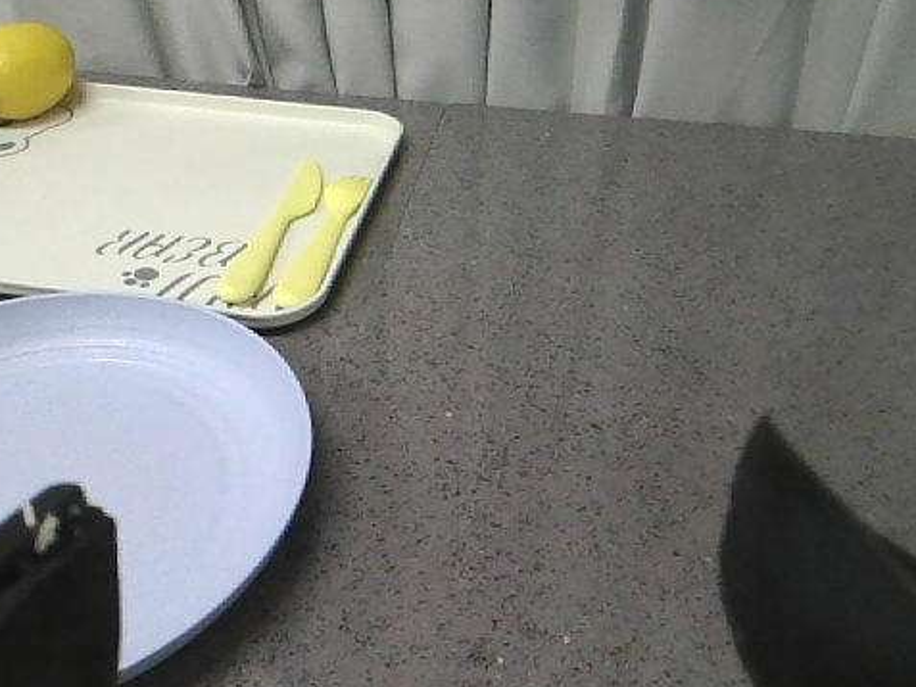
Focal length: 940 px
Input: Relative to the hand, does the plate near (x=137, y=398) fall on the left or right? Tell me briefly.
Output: Should be left.
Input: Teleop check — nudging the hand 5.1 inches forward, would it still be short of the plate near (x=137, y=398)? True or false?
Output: True
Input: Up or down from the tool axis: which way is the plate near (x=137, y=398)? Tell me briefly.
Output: Move down.
